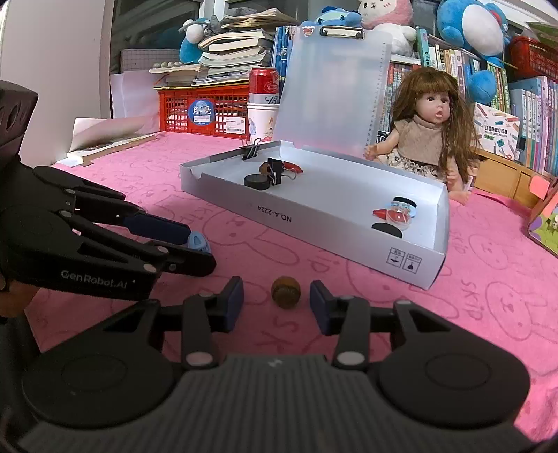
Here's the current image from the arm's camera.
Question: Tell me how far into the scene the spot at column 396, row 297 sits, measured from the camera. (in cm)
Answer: 17.5 cm.

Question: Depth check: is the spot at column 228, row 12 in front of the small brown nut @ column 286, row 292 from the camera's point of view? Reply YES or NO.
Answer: NO.

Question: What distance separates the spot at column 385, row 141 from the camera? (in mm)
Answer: 450 mm.

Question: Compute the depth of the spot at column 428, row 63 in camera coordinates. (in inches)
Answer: 16.5 in.

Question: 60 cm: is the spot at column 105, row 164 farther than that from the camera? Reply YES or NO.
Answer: NO.

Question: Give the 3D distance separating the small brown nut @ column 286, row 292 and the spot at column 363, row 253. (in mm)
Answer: 78 mm.

